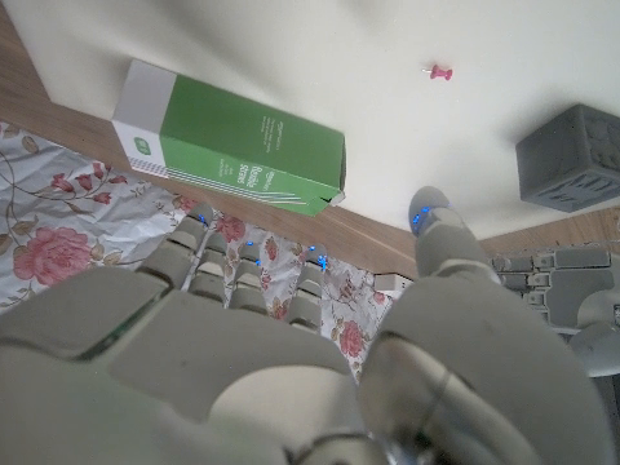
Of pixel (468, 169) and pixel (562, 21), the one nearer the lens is pixel (562, 21).
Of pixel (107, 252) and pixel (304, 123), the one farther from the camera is pixel (107, 252).
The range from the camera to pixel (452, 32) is 19.9 cm.
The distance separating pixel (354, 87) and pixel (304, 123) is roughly 5.8 cm.
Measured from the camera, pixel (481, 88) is 23.4 cm away.
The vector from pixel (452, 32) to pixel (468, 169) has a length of 16.3 cm.
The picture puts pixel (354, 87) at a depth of 24.7 cm.
